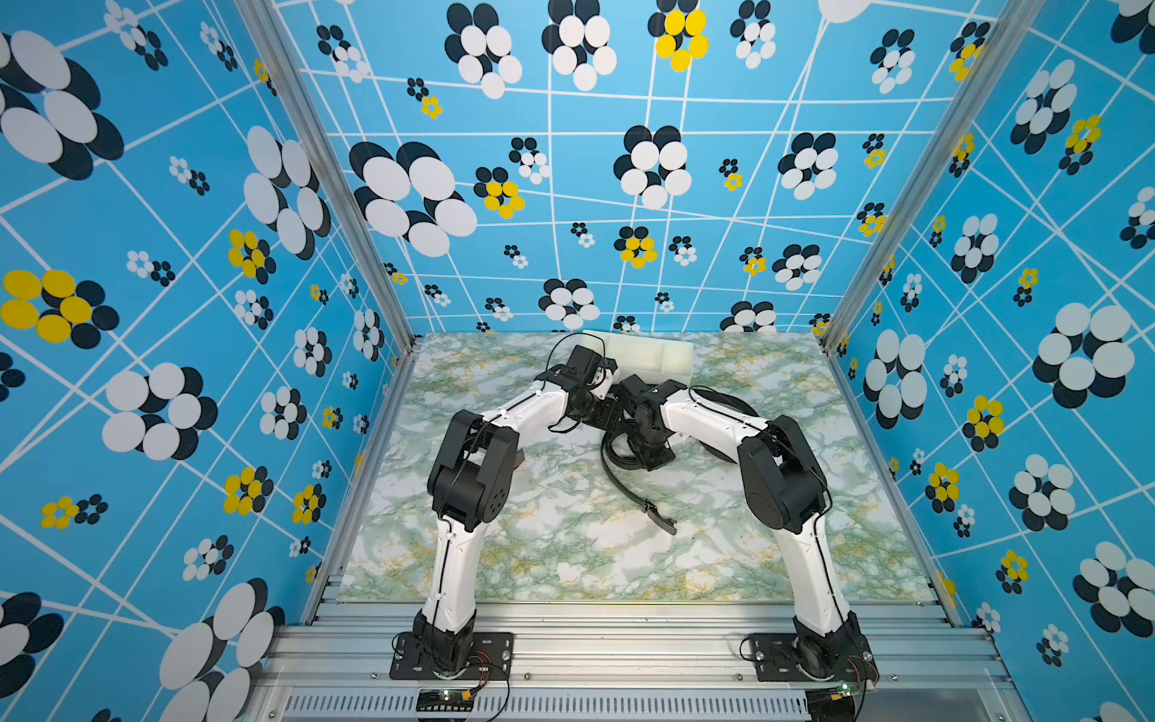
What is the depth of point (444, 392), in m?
1.122
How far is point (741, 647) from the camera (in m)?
0.736
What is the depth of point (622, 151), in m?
0.885
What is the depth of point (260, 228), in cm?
73.9
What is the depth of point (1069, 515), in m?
0.645
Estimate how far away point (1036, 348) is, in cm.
69.1
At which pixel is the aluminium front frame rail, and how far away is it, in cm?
(570, 663), 75.6 cm
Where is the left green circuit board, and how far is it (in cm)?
(429, 700), 73.2 cm
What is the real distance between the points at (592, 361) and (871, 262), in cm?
72.9
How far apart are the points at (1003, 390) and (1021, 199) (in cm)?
31.0
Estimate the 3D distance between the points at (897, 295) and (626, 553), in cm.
83.4
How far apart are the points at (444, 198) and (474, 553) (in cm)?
73.1
